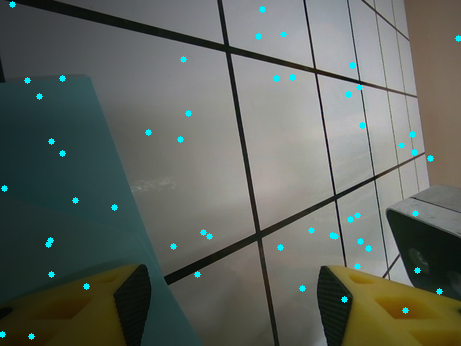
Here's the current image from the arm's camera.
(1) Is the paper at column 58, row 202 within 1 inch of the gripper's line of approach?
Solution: no
